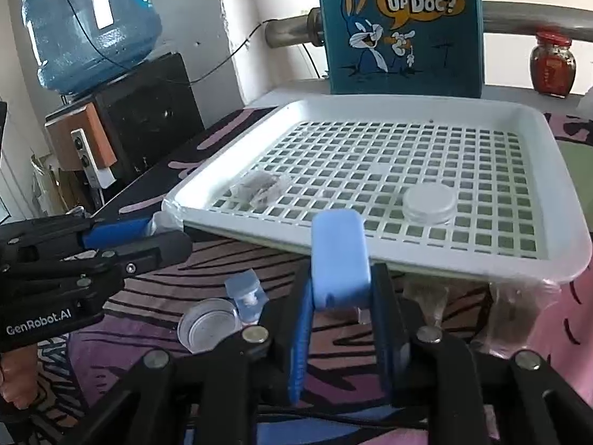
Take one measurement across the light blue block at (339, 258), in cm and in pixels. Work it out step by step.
True size ~ 2.0 cm
Edge pixels: (311, 260), (368, 258)
Size in pixels = sqrt((368 - 311)**2 + (260 - 258)**2) = 57 px
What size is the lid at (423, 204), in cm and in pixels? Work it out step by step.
True size ~ 3.7 cm
Edge pixels: (403, 204), (455, 204)
Size in pixels = 455 - 403 = 52 px
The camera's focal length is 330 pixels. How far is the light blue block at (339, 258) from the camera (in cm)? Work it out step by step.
Distance from the camera = focal length * true size / size in pixels = 330 * 2.0 / 57 = 11.6 cm
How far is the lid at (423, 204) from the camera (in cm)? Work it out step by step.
Distance from the camera = focal length * true size / size in pixels = 330 * 3.7 / 52 = 23.5 cm
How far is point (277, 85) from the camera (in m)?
0.691
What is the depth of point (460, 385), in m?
0.058
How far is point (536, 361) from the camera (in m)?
0.062
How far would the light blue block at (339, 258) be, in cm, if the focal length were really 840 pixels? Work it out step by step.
Distance from the camera = focal length * true size / size in pixels = 840 * 2.0 / 57 = 29.5 cm
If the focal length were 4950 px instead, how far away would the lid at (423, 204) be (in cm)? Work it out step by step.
Distance from the camera = focal length * true size / size in pixels = 4950 * 3.7 / 52 = 352.2 cm
